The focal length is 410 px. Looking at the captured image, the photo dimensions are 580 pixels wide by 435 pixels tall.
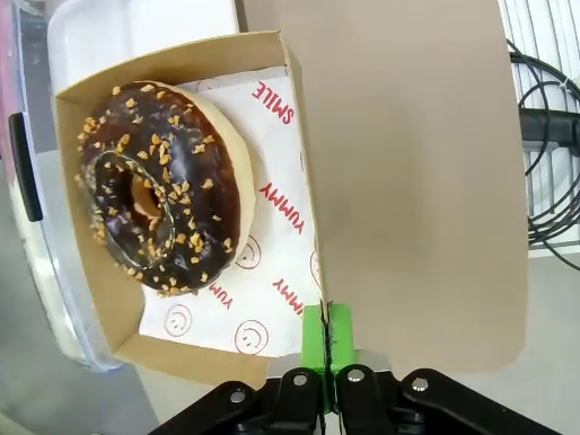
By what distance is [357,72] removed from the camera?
370 mm

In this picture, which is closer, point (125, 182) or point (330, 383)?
point (330, 383)

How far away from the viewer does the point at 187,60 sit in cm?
15.0

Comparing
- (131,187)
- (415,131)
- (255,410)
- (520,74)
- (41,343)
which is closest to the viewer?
(255,410)

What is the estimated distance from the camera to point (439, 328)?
0.41m

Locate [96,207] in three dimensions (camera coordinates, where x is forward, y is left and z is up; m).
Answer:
(0.164, 0.084, 0.004)

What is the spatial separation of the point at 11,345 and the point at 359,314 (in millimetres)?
3363

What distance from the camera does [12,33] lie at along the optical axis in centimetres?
28.1

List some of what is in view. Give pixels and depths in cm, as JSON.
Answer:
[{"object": "carton", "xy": [169, 59], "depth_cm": 14.8}, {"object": "chocolate donut", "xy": [158, 189], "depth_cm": 14.6}]

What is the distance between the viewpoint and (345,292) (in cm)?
43.5

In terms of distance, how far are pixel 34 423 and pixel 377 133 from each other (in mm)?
4180

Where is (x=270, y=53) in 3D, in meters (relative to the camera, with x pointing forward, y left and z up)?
(0.145, 0.008, 0.061)

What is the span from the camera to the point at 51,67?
485 mm

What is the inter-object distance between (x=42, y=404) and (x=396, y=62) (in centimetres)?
368.0

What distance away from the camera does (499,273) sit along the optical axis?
0.37 meters

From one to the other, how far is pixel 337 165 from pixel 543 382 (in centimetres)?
140.2

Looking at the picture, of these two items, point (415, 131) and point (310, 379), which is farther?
point (415, 131)

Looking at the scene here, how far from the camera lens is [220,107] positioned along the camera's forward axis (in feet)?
0.54
